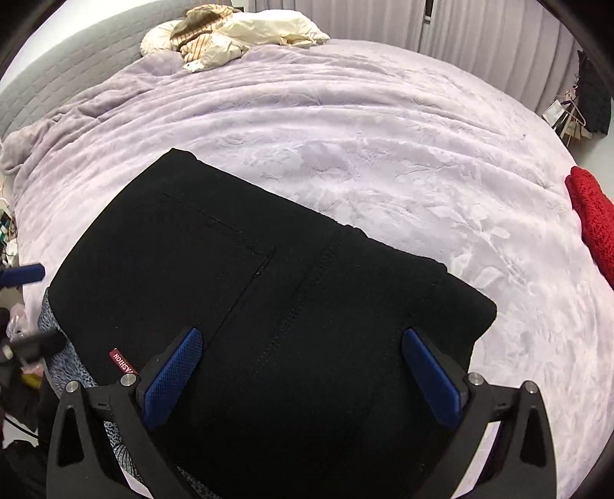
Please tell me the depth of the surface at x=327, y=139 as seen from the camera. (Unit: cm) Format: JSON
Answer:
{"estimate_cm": 24.3}
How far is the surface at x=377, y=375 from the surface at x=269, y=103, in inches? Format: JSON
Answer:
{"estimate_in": 15.2}
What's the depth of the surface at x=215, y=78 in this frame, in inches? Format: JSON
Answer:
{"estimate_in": 17.6}
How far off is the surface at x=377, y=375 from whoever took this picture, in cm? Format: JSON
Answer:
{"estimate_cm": 9.6}
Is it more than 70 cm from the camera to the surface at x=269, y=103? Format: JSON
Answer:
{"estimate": false}
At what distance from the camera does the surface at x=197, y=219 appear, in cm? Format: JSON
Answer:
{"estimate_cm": 14.5}
